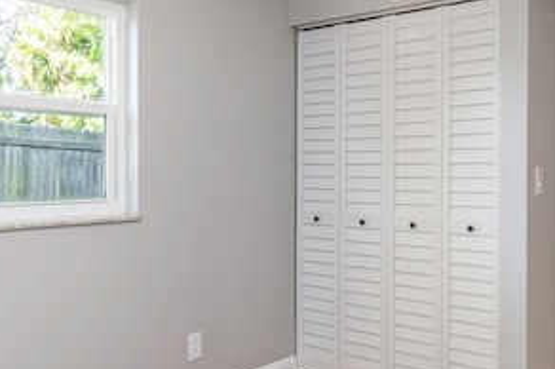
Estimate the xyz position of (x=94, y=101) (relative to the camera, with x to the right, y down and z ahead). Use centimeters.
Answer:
(-83, -37, 289)

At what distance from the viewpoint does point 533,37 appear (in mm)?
2958

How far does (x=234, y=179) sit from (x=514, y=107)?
1467 mm

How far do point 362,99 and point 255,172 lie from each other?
2.38 ft

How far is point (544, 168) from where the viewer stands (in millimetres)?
3125

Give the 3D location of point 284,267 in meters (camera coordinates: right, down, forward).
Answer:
(0.04, 0.50, 3.81)

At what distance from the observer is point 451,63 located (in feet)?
10.5

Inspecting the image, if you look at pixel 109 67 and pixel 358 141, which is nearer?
pixel 109 67

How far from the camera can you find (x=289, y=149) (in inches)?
151

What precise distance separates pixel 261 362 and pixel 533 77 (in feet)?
6.90

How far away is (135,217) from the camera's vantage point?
9.62 ft

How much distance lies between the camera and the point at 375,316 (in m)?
3.55

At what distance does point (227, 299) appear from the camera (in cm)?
342

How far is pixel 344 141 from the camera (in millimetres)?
3666

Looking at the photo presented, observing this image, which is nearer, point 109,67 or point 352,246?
point 109,67

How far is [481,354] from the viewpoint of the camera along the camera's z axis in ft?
10.3

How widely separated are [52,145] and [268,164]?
131 centimetres

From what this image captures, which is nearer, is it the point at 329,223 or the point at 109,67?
the point at 109,67

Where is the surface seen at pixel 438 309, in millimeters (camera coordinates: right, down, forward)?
(839, 650, 3300)

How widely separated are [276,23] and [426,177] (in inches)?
49.8

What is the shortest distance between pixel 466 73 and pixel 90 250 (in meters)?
1.98
